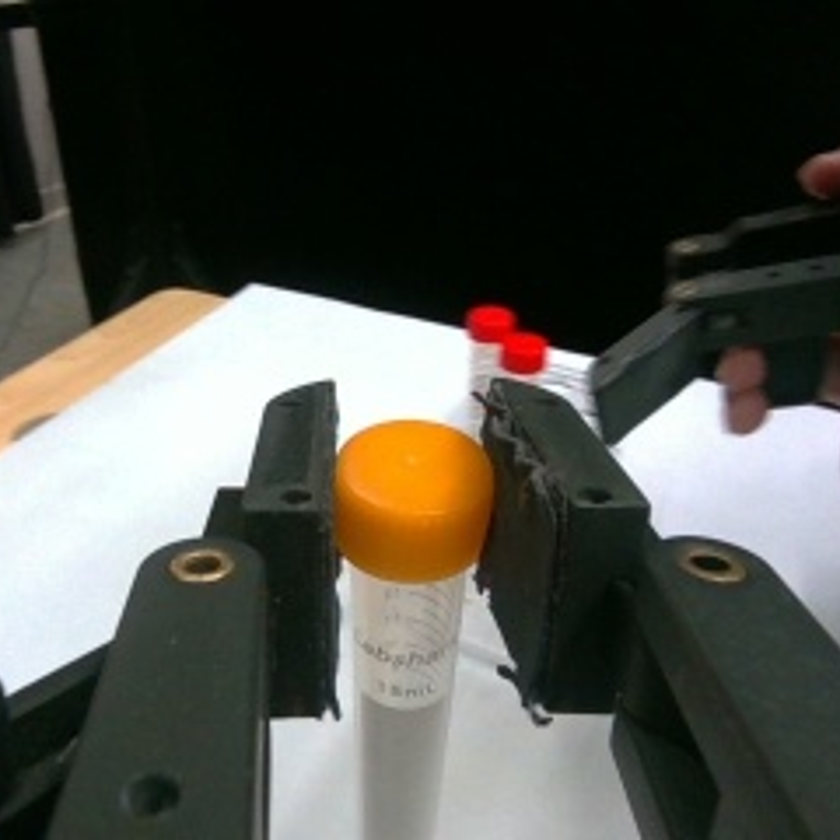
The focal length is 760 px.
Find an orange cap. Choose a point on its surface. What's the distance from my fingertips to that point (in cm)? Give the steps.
Where the fingertips would meet: pixel (403, 471), depth ≈ 11.4 cm
Orange cap: pixel (414, 477), depth ≈ 8.6 cm
Forward = object depth - fingertip depth = 8.6 - 11.4 = -2.8 cm
Right of the fingertips ≈ -0.1 cm
Down from the fingertips ≈ -0.1 cm
Distance = √(forward² + right² + down²) = √((-2.8)² + (-0.1)² + (-0.1)²) = 2.8 cm
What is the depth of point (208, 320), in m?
0.636
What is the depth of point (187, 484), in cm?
45.4
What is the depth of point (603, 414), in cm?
21.2
